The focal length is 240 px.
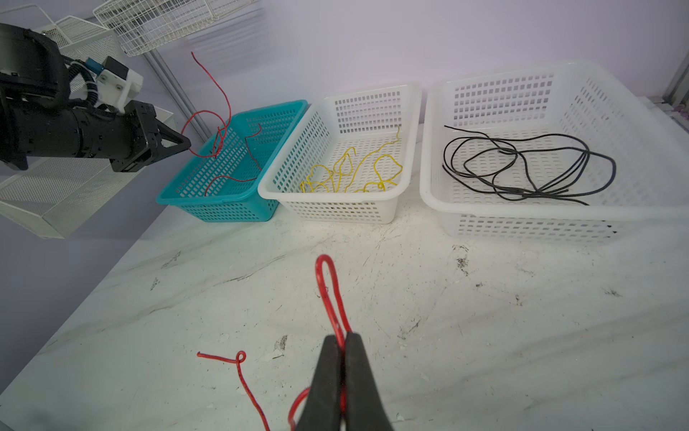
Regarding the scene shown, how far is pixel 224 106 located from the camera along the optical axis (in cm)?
76.5

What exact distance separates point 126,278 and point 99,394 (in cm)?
22.7

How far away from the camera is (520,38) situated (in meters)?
0.471

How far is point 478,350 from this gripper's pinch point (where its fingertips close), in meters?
0.265

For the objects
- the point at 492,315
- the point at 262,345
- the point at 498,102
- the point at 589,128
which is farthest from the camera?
the point at 498,102

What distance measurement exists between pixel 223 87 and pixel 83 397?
2.299ft

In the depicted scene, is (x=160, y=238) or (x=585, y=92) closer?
(x=585, y=92)

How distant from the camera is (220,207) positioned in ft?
1.614

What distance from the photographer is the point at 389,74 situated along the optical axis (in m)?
0.574

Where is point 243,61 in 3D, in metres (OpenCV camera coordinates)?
(-0.258, -0.367, 0.646)

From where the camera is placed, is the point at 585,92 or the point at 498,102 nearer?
the point at 585,92

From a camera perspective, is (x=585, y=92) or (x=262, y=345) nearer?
(x=262, y=345)

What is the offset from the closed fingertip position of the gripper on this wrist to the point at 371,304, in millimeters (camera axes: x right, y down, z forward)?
(45, 78, 252)

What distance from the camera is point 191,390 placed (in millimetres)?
336

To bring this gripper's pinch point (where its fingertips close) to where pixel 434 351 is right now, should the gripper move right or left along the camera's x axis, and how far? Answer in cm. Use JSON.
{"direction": "right", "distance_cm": 11.3}

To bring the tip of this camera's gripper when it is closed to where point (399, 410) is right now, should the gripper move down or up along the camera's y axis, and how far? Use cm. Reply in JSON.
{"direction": "down", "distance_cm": 15.5}

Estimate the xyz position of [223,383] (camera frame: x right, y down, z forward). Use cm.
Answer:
(-16.0, 22.4, 33.1)

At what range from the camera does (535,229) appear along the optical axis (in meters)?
0.306

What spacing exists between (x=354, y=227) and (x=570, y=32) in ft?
1.724

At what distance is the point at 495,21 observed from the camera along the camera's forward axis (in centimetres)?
46.2

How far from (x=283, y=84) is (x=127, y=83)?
37.1 centimetres

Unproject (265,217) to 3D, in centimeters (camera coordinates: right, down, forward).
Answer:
(-15.9, 1.8, 51.4)

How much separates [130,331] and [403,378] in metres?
0.475

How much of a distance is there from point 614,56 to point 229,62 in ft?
2.801

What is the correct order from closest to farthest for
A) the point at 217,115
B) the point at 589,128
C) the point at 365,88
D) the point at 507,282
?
the point at 507,282
the point at 589,128
the point at 365,88
the point at 217,115

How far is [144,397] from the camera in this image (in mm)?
347

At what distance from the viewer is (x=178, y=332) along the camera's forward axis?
40.5 cm
